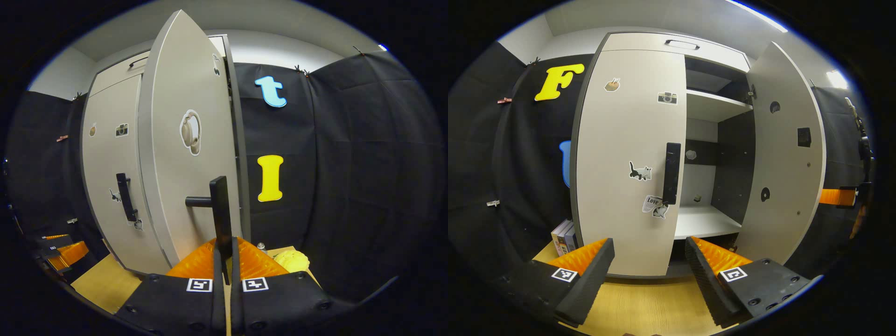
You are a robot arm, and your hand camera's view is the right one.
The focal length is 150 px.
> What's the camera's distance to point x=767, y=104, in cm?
Close to 32.9 centimetres.
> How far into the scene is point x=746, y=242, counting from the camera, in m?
Estimated at 0.385 metres.
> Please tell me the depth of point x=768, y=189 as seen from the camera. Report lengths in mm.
It's about 345 millimetres away.
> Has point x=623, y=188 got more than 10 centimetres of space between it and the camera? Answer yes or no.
Yes
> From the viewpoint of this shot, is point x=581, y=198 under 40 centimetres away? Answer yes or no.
Yes
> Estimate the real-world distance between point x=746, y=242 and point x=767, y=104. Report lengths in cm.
Looks like 47.4 centimetres.
